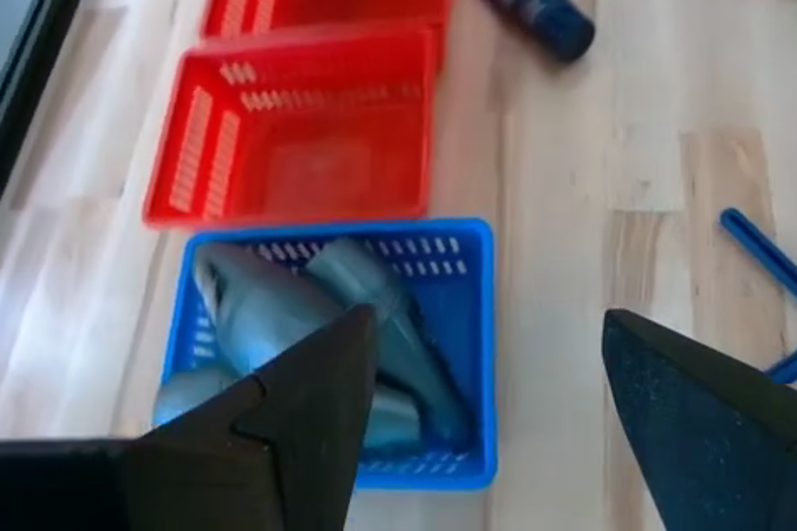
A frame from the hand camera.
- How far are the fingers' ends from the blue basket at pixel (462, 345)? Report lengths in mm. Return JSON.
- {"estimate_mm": 190}
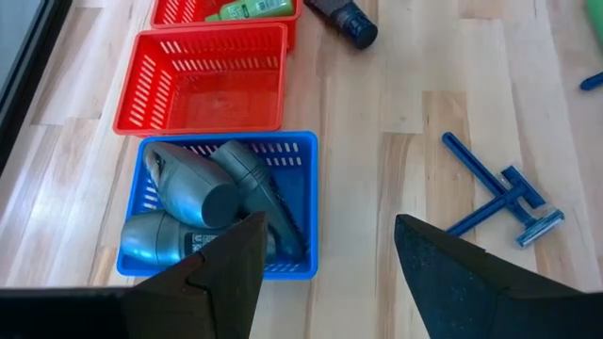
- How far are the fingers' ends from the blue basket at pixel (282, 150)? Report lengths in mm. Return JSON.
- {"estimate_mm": 177}
